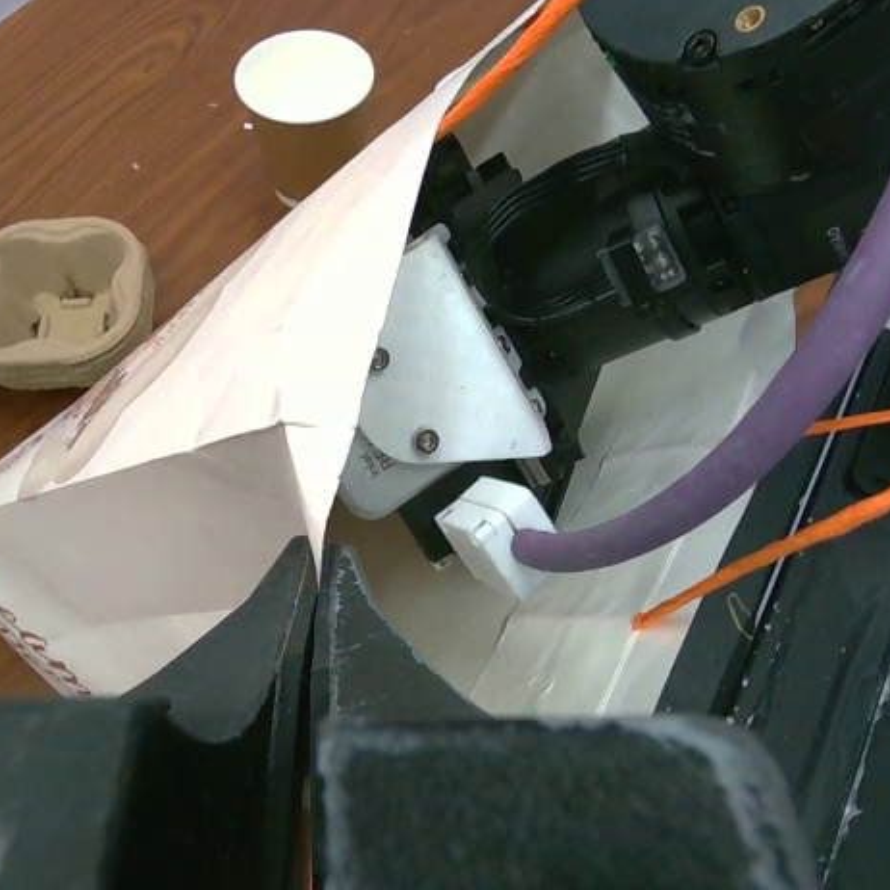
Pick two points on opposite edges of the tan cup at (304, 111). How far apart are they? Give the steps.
Real size ≈ 8.0 cm
Edges: (254, 132), (372, 85)
Size in the image = √((372 - 254)² + (132 - 85)²) = 127 px
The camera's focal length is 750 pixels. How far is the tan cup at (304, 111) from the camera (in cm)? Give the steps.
Depth = focal length × real size / size in the image = 750 × 8.0 / 127 = 47.2 cm
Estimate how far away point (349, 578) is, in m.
0.121
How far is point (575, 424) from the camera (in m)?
0.225
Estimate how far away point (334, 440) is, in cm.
13.1
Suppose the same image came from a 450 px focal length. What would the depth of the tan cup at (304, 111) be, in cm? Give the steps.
Depth = focal length × real size / size in the image = 450 × 8.0 / 127 = 28.3 cm
